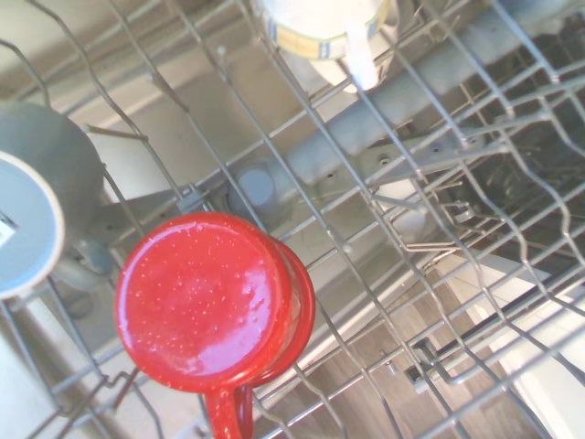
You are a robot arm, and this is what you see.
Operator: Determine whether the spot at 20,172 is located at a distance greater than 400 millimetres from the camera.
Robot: no
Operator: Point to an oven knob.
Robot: oven knob not visible
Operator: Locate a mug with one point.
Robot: 215,303
